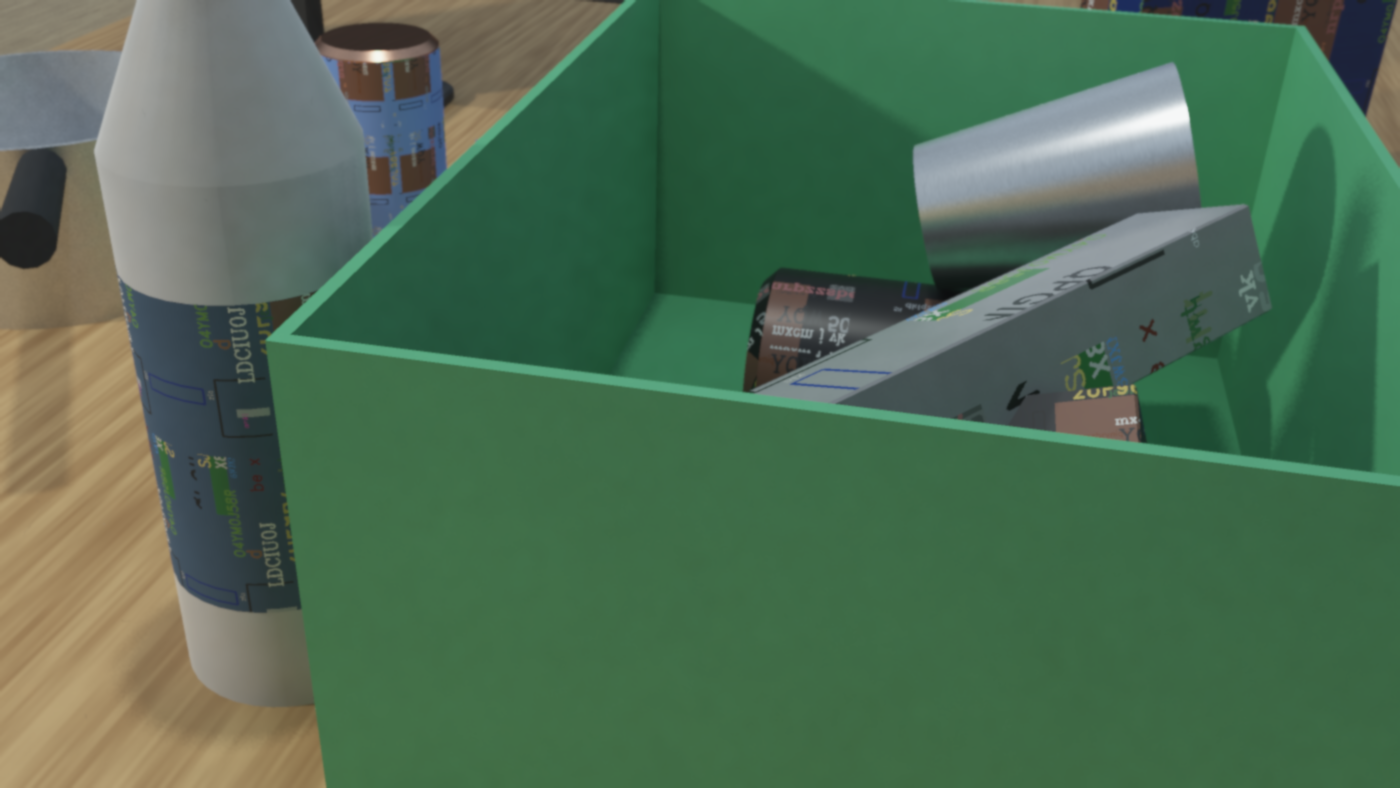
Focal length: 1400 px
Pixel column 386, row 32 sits 75.7 cm from the camera.
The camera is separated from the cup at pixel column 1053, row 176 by 52.0 cm.
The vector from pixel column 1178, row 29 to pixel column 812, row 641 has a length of 41.5 cm.
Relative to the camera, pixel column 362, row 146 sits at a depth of 41.8 cm.
